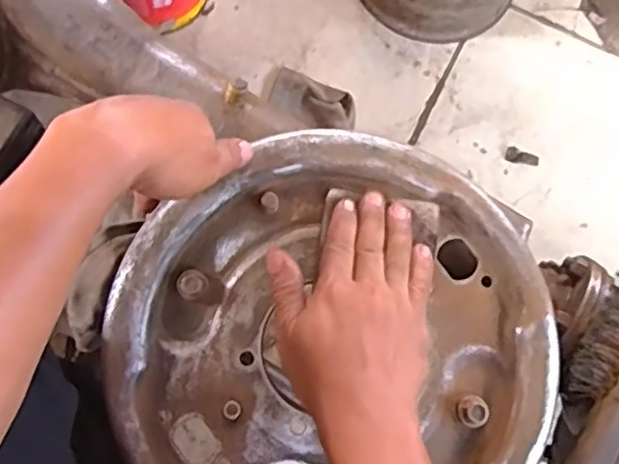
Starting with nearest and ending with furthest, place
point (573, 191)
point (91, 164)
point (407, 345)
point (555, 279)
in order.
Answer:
point (91, 164)
point (407, 345)
point (555, 279)
point (573, 191)

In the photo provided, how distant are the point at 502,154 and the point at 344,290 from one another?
551 millimetres

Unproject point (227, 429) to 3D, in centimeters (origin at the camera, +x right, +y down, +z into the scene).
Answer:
(-5.6, 13.3, 44.3)

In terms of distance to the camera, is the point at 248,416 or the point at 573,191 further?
the point at 573,191

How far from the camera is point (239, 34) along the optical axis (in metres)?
0.907

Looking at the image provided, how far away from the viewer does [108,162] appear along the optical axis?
33.6 cm

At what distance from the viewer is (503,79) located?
3.047 feet

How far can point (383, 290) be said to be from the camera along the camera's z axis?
424 mm

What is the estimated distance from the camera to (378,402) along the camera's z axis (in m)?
0.381

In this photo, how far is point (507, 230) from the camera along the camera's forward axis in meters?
0.473

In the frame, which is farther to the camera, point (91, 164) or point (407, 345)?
point (407, 345)

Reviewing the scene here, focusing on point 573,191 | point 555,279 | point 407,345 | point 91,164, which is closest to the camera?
point 91,164

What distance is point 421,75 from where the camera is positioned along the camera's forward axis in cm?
91.5

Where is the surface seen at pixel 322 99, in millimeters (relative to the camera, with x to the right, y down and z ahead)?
(15, -173, 877)

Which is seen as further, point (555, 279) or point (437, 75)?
point (437, 75)

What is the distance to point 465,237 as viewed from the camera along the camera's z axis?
0.480 metres

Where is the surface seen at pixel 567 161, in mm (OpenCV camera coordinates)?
(337, -92, 900)

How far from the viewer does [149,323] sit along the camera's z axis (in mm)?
448

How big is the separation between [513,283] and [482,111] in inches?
19.42

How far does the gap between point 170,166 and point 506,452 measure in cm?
28.5

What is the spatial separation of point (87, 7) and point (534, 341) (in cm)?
41.0

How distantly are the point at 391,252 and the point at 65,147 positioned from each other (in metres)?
0.224

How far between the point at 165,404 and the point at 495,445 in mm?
221
